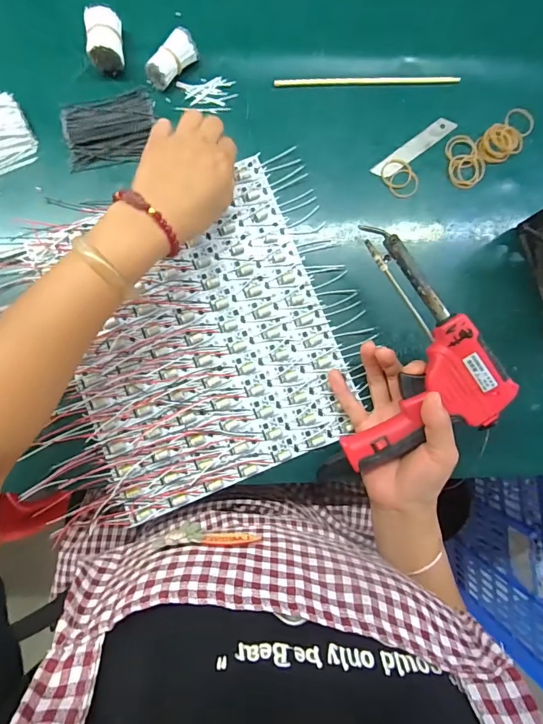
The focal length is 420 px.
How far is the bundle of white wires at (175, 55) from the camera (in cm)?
41.2
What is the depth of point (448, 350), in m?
0.338
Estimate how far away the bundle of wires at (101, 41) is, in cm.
41.0
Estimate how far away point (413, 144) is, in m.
0.432
